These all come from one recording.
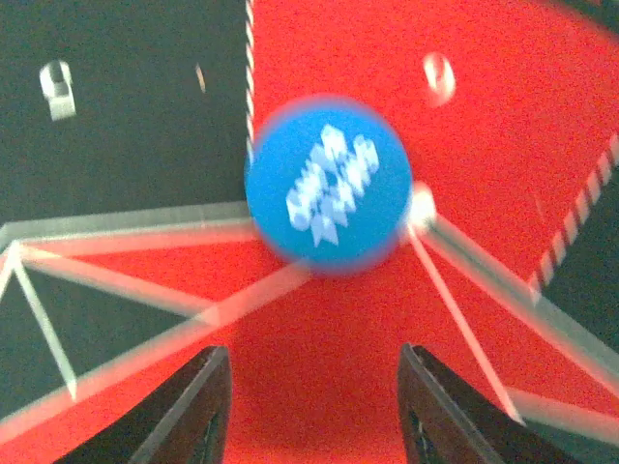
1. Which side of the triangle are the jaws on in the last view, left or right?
Right.
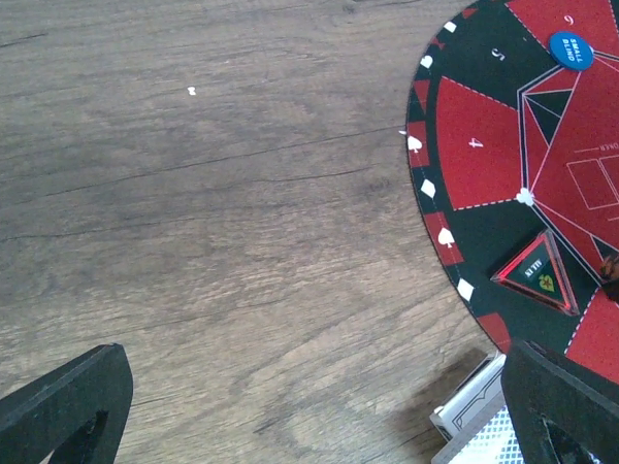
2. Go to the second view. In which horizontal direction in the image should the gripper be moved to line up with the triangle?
Right.
